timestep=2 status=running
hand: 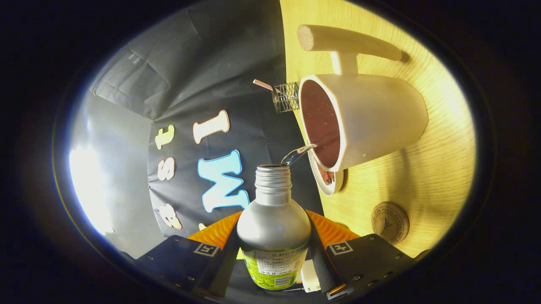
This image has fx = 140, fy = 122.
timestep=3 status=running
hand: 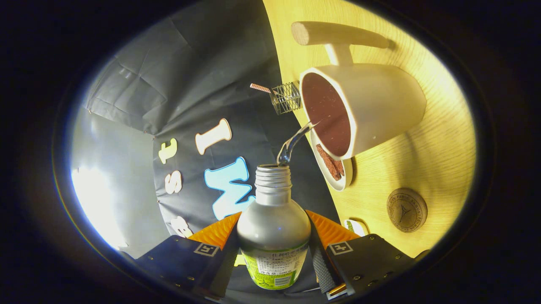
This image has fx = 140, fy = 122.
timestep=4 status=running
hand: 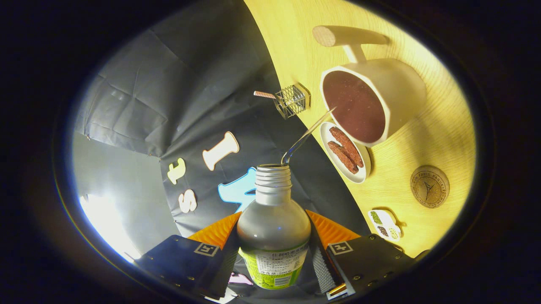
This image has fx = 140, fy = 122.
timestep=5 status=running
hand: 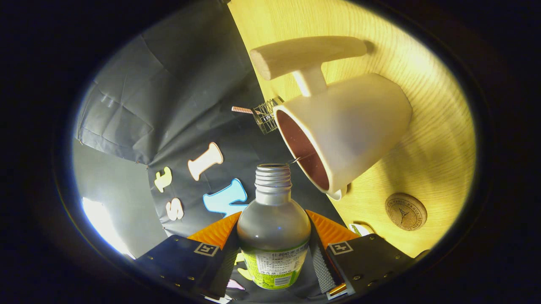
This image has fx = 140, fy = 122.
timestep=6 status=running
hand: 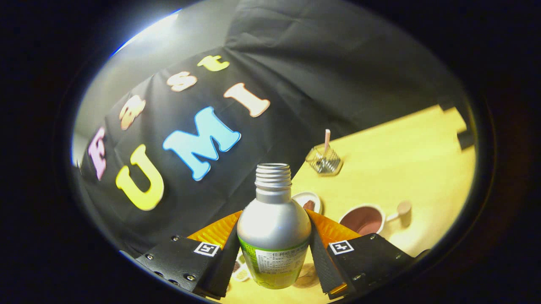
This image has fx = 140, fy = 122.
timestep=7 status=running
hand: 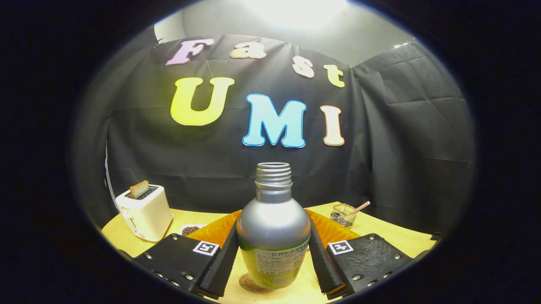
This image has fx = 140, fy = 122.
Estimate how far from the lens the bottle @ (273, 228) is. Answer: approximately 0.087 m
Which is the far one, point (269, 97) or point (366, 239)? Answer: point (269, 97)
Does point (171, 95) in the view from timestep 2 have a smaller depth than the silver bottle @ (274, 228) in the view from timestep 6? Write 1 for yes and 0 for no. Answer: 0
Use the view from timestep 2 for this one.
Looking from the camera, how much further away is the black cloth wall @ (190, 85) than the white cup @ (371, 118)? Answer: approximately 0.635 m
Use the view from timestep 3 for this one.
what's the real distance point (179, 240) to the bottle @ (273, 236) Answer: approximately 0.069 m
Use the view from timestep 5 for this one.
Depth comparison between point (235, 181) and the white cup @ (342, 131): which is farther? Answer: point (235, 181)
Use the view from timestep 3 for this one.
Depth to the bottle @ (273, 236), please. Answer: approximately 0.085 m
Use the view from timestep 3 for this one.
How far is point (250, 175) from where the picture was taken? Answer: approximately 0.639 m
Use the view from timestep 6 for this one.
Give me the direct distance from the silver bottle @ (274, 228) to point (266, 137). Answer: approximately 0.639 m
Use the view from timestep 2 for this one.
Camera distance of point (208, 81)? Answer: approximately 0.696 m
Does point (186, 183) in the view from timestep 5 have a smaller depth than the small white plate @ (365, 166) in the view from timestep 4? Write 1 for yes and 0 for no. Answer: 0
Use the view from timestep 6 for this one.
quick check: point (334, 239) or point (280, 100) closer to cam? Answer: point (334, 239)
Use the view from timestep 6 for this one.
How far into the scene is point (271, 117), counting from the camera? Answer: approximately 0.748 m
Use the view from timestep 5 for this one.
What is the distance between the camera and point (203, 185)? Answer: approximately 0.702 m
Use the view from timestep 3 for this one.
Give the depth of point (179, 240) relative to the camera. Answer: approximately 0.061 m
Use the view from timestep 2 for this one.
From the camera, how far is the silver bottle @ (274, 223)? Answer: approximately 0.090 m
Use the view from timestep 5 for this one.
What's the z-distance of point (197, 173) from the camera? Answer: approximately 0.737 m
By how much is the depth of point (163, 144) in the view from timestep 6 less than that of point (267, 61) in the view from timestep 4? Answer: 0.123 m
